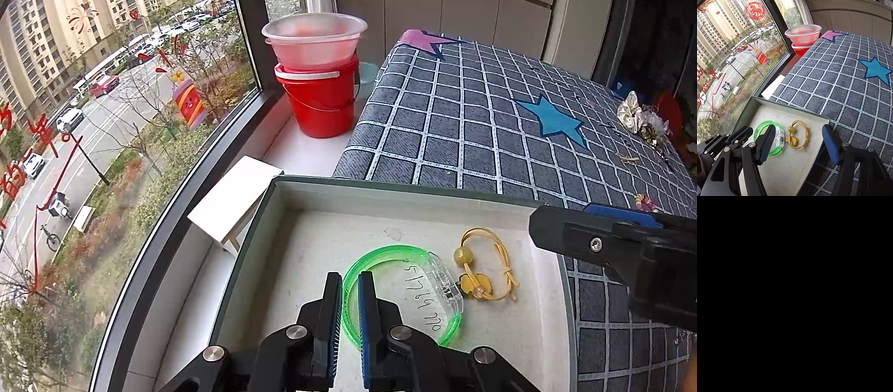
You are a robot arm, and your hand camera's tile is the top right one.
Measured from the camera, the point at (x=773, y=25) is 801 mm away.
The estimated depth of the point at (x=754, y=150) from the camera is 68 mm.
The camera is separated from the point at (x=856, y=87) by 182 mm.
